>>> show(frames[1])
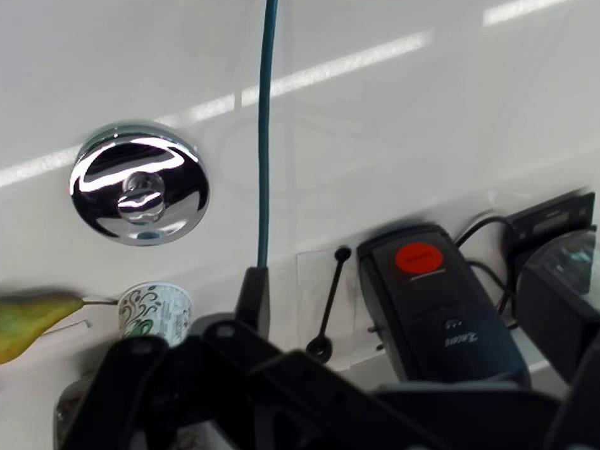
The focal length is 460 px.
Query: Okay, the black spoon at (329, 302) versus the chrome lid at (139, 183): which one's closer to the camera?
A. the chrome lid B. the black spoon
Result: A.
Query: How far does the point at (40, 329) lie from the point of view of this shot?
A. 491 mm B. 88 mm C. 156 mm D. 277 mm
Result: A.
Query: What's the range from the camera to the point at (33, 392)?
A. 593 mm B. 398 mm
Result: A.
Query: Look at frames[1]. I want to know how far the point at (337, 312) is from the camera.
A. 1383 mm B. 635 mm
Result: B.
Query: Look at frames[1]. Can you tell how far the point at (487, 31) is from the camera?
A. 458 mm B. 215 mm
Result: A.
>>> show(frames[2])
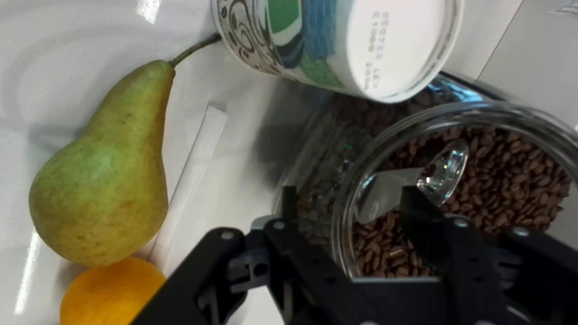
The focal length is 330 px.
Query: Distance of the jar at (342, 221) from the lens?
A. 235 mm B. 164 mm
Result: B.
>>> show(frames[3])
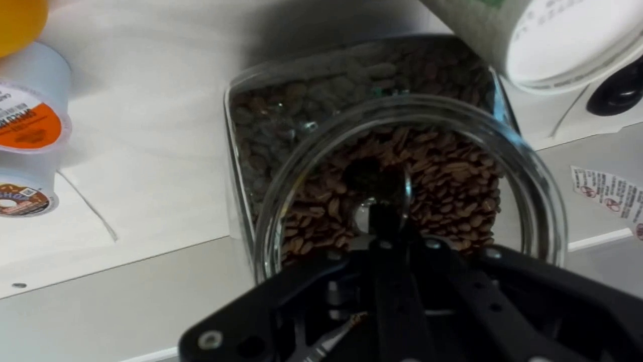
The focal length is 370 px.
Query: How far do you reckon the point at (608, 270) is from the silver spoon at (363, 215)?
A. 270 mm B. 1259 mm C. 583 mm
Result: A.
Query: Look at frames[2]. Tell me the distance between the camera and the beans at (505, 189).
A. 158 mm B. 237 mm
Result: B.
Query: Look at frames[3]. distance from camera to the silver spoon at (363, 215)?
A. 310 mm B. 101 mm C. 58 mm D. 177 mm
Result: D.
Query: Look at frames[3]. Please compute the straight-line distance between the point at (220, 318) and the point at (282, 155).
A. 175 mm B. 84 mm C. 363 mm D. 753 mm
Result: B.
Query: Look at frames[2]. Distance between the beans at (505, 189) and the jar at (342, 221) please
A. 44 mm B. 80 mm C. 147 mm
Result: C.
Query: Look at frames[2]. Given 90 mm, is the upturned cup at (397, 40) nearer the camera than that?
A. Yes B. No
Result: B.
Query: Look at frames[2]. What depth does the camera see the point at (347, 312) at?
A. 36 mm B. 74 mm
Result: B.
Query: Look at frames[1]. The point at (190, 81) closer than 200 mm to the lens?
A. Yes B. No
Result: B.
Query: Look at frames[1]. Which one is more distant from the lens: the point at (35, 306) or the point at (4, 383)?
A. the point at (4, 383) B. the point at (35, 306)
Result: A.
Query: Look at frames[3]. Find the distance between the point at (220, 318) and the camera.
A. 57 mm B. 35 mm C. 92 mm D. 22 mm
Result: C.
